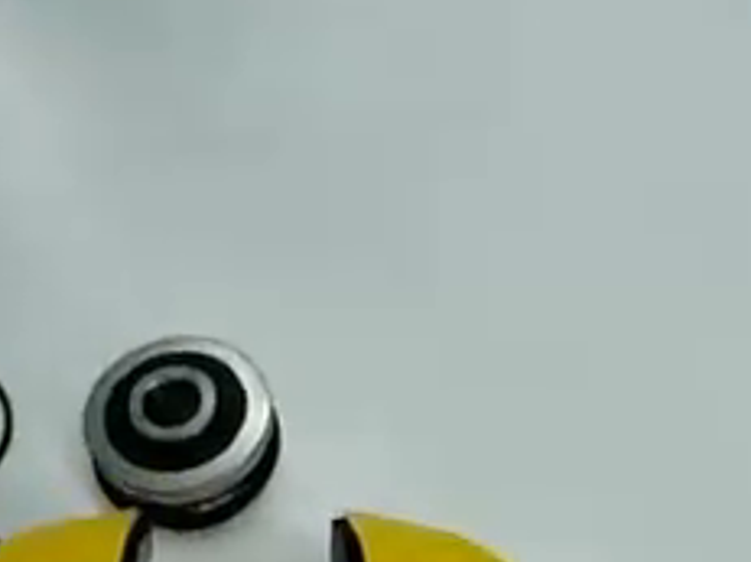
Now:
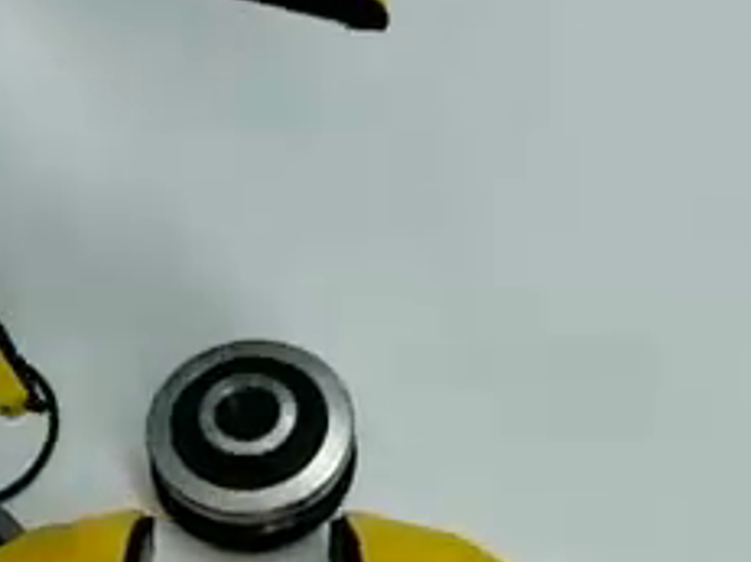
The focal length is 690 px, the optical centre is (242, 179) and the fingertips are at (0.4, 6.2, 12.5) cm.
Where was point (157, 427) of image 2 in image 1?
[93, 419]
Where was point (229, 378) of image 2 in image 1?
[156, 371]
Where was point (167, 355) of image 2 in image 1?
[105, 353]
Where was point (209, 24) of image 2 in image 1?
[155, 35]
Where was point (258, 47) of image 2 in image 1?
[203, 55]
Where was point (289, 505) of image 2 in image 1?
[213, 484]
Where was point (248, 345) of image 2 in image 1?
[177, 341]
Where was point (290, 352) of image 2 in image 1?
[216, 345]
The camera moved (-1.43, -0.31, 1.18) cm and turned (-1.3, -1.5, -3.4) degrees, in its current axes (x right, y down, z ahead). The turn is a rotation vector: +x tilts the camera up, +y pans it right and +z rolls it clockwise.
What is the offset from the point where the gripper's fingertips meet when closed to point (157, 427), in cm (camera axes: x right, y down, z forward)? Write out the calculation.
Match in image 1: (93, 419)
Lens distortion: too large to triangulate
Depth by eye ≈ 13.1 cm
Right of the camera ≈ -1.7 cm
Down from the camera ≈ 5.0 cm
From the fingertips = (right, down, depth) - fingertips = (-1.7, 5.0, 13.1) - (0.4, 6.2, 12.5) = (-2.1, -1.2, 0.6) cm
Between the fingers? maybe
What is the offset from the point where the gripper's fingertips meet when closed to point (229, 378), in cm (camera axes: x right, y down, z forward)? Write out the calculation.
Match in image 1: (156, 371)
Lens distortion: small
With the camera's turn undone = (156, 371) rotated by (1.3, 1.5, 3.4) degrees = (164, 349)
Shift in x = 164 - 229 = -65 px
Pixels from centre = 164 - 242 = -78 px
Depth = (focal length × move right - pixels from centre × move ahead) / shift = (690 × (-1.43) - (-78) × 1.18) / (-65) = (-986.7 - (-92.04)) / (-65) = -894.66 / (-65) = 13.8 cm
Right of the camera = (x - centre x) × depth / focal length = (229 - 242) × 13.8 / 690 = -0.3 cm
Down from the camera = (y - centre y) × depth / focal length = (378 - 179) × 13.8 / 690 = 4.0 cm
From the fingertips = (right, down, depth) - fingertips = (-0.3, 4.0, 13.8) - (0.4, 6.2, 12.5) = (-0.7, -2.2, 1.3) cm
Between the fingers? no
